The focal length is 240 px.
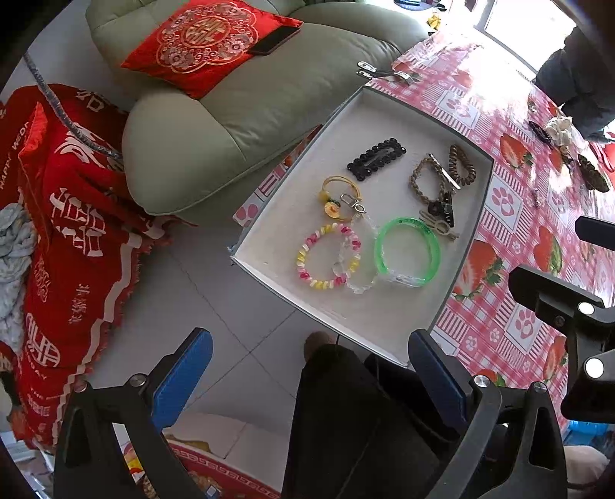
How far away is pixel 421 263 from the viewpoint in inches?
9.69

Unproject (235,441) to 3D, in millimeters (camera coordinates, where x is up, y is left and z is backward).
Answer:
(-544, 226, -538)

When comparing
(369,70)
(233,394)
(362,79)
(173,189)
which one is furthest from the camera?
(233,394)

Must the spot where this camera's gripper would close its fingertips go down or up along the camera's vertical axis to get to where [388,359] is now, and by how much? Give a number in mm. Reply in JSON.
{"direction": "down", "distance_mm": 60}

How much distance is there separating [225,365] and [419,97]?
965mm

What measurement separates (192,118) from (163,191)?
0.675 ft

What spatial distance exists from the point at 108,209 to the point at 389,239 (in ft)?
2.254

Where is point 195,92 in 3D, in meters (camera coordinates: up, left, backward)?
(0.459, 0.311, -0.465)

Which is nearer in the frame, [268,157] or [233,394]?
[268,157]

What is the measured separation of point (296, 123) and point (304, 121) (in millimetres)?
21

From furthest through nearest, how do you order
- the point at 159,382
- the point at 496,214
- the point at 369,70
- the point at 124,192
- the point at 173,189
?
the point at 124,192
the point at 173,189
the point at 369,70
the point at 496,214
the point at 159,382

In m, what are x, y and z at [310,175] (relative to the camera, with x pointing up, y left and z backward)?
(0.105, -0.001, -0.275)

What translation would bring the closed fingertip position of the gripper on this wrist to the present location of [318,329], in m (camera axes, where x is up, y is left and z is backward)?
(-0.193, -0.029, -0.649)

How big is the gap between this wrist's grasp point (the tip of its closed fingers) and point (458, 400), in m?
0.088

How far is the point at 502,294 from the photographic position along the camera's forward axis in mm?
236

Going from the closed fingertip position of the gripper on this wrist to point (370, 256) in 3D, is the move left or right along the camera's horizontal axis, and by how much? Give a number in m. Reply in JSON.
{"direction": "right", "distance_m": 0.066}

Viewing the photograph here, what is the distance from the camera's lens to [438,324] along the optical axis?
0.242 m

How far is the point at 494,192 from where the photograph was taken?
25.5cm

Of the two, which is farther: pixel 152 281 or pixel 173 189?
pixel 152 281

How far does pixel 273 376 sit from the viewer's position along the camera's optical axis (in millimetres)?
768

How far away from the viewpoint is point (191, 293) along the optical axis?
33.30 inches

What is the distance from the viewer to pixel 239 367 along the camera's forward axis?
782 mm

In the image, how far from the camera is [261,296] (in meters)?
0.817

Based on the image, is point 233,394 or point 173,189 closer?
point 173,189

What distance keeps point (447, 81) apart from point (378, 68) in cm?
13.6

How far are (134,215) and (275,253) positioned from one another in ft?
1.885

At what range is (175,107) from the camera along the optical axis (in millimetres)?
442
